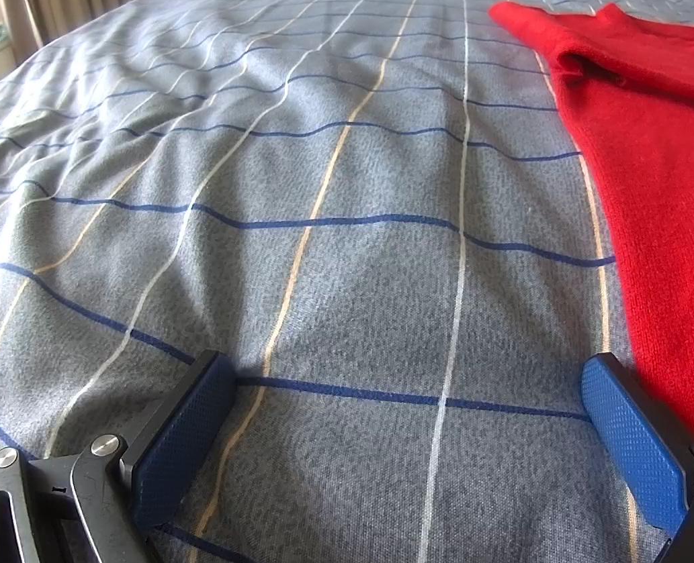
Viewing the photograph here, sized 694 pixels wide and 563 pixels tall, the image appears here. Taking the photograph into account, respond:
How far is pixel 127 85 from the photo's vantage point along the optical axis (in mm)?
245

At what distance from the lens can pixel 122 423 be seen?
0.088m

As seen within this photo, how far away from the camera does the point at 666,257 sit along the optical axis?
91 mm

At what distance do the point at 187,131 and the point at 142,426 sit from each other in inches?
5.85

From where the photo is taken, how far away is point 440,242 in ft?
0.367

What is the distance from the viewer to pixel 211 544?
0.232 ft

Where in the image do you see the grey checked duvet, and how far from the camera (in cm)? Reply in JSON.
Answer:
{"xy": [291, 170], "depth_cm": 14.9}

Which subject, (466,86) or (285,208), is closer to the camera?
(285,208)

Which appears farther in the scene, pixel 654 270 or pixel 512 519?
pixel 654 270

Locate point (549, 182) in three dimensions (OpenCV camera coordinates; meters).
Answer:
(0.070, -0.034, 0.128)

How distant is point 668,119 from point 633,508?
0.590 ft

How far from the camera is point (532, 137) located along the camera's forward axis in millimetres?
154

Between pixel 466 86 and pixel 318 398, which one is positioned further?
pixel 466 86

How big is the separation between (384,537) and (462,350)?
45mm

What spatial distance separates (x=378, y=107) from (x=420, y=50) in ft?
0.316

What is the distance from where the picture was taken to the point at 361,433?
84 mm

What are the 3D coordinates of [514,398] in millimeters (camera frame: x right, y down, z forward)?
(36, 26, 83)

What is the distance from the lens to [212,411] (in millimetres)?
88
